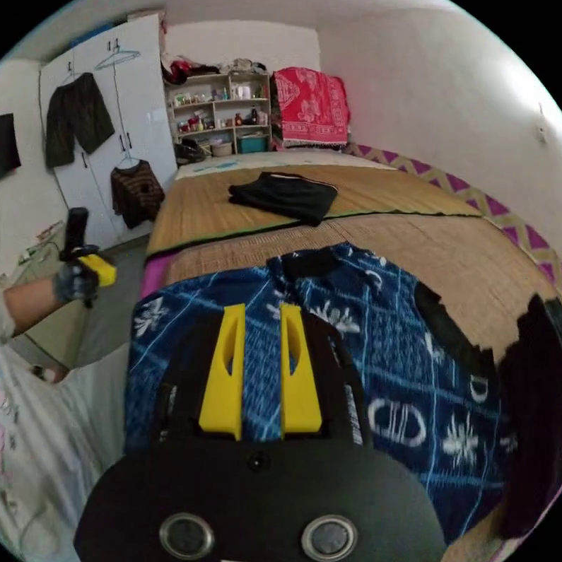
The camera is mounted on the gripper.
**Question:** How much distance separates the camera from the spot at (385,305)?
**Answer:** ~31.0 centimeters

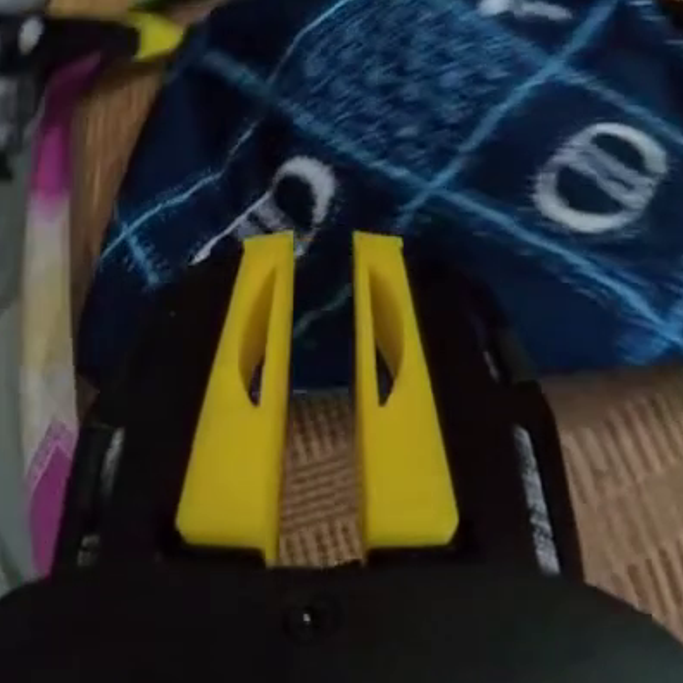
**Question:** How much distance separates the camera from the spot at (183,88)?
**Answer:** ~28.1 centimeters

